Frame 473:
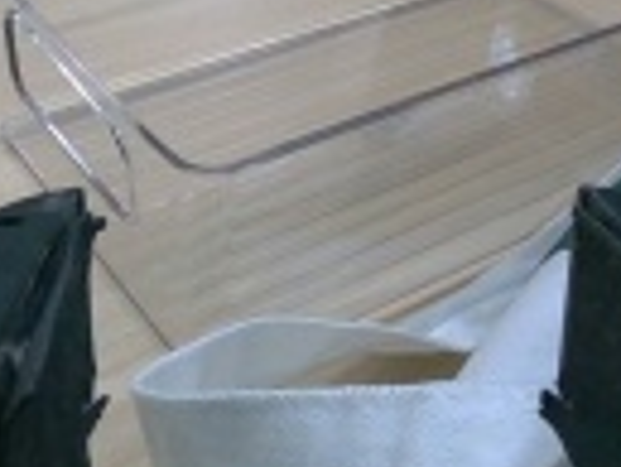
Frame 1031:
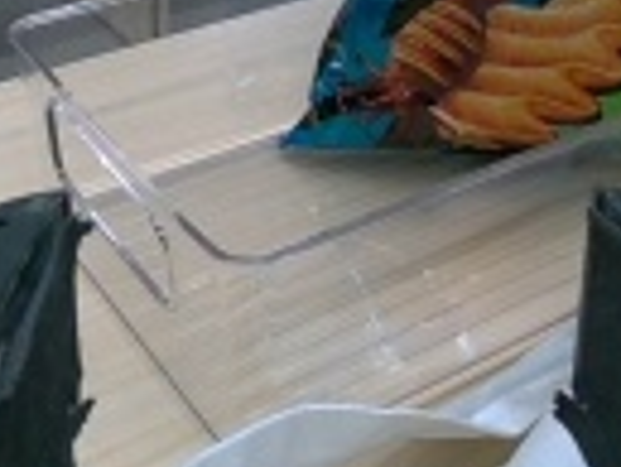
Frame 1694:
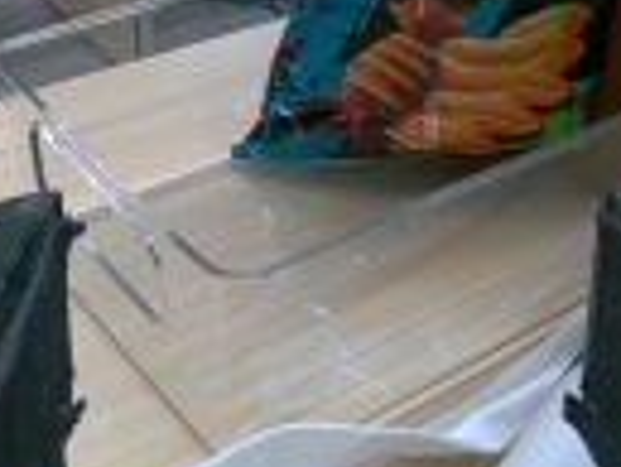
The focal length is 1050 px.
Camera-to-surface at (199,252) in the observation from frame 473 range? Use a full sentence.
Relative to the camera, the surface at (199,252) in the observation from frame 473 sits at a depth of 272 mm.
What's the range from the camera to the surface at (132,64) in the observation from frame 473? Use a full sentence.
The image puts the surface at (132,64) in the observation from frame 473 at a depth of 414 mm.
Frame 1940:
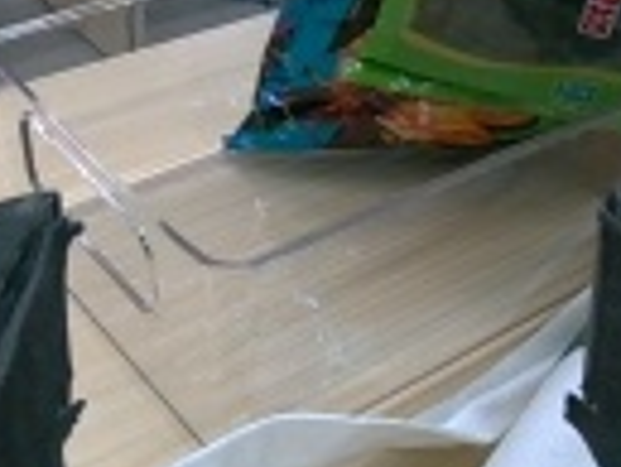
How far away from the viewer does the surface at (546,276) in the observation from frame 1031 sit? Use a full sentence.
The camera sees the surface at (546,276) in the observation from frame 1031 at a depth of 356 mm.
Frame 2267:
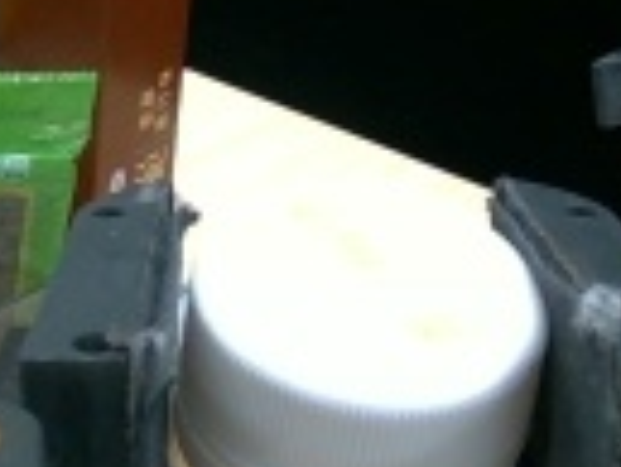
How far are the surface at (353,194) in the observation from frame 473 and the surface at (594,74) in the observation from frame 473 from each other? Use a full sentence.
The 3D distance between the surface at (353,194) in the observation from frame 473 and the surface at (594,74) in the observation from frame 473 comes to 99 mm.
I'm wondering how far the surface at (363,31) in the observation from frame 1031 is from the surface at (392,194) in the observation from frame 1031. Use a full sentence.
The Euclidean distance from the surface at (392,194) in the observation from frame 1031 to the surface at (363,31) in the observation from frame 1031 measures 64 mm.
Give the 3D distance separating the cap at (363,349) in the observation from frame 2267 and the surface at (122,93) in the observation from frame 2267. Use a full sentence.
In the real scene, the cap at (363,349) in the observation from frame 2267 and the surface at (122,93) in the observation from frame 2267 are separated by 291 mm, point to point.
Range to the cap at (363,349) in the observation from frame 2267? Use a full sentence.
Looking through the camera, the cap at (363,349) in the observation from frame 2267 is about 80 mm away.
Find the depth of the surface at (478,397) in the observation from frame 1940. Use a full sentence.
Measured from the camera, the surface at (478,397) in the observation from frame 1940 is 316 mm away.
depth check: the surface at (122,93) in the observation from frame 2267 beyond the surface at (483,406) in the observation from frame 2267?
yes
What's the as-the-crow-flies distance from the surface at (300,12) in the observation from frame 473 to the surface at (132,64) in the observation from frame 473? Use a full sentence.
Measured point to point, the surface at (300,12) in the observation from frame 473 and the surface at (132,64) in the observation from frame 473 are 83 mm apart.
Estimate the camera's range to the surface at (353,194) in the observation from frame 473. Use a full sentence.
The range from the camera to the surface at (353,194) in the observation from frame 473 is 298 mm.
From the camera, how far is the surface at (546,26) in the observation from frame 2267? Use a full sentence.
The depth of the surface at (546,26) in the observation from frame 2267 is 1256 mm.
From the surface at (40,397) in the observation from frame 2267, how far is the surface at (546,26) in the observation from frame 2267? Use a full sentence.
The direct distance between the surface at (40,397) in the observation from frame 2267 and the surface at (546,26) in the observation from frame 2267 works out to 1246 mm.
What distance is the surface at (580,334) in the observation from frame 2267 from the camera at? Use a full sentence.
The depth of the surface at (580,334) in the observation from frame 2267 is 83 mm.
